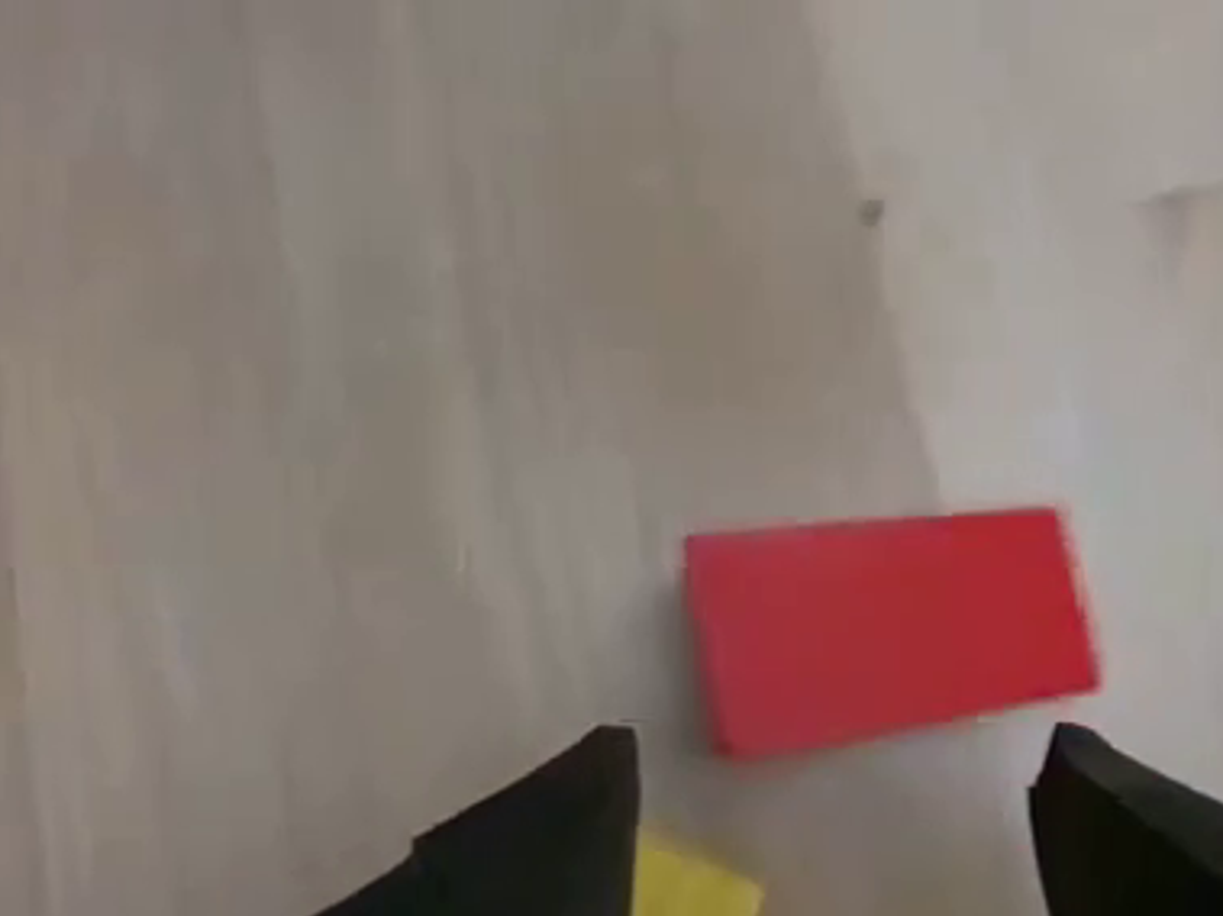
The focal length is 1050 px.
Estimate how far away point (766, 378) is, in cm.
16.6
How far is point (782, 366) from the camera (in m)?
0.167
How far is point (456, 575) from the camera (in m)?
0.159
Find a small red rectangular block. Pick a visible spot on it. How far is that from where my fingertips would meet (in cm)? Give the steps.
Where the fingertips would meet: pixel (857, 762), depth ~ 10.9 cm
Small red rectangular block: pixel (892, 630), depth ~ 14.4 cm
Forward = object depth - fingertip depth = 14.4 - 10.9 = 3.5 cm
Right of the fingertips ~ 0.8 cm
Down from the fingertips ~ -1.2 cm
Total distance = sqrt(forward**2 + right**2 + down**2) = sqrt(3.5**2 + 0.8**2 + (-1.2)**2) = 3.8 cm
